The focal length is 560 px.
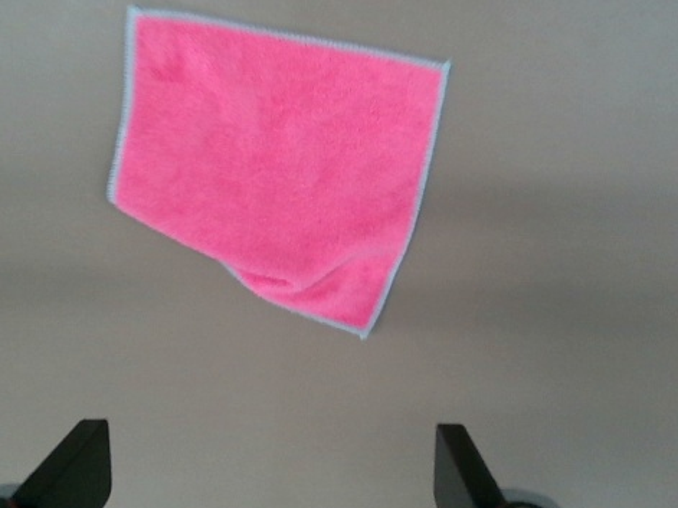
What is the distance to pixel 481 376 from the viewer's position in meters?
0.501

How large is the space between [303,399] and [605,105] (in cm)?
34.8

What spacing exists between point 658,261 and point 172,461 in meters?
0.464

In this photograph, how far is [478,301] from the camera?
478mm

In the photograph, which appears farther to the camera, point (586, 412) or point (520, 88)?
point (586, 412)

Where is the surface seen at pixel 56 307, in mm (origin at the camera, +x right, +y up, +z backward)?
(-243, -46, -468)

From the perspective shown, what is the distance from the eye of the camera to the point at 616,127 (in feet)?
1.428

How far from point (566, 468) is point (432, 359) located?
17.5cm

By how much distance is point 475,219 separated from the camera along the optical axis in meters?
0.455

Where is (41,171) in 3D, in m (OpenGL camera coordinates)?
(-0.239, 0.066, -0.431)

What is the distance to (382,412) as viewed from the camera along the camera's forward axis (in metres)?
0.510

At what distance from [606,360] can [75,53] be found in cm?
50.6

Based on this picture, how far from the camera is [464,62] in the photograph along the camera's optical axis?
416mm

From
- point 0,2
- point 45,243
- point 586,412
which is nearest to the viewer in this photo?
point 0,2

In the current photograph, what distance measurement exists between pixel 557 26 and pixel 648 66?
0.253ft

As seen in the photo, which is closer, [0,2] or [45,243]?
[0,2]

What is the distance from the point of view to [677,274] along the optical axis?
476mm

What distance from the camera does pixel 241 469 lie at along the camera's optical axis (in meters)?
0.526

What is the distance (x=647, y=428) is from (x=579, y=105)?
0.304 m

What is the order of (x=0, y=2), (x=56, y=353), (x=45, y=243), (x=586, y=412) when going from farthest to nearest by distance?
(x=586, y=412) → (x=56, y=353) → (x=45, y=243) → (x=0, y=2)

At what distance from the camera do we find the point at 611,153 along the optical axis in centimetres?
44.2

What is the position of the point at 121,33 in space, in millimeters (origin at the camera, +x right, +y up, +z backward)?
(-162, 164, -401)

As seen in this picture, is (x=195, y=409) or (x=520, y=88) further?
(x=195, y=409)
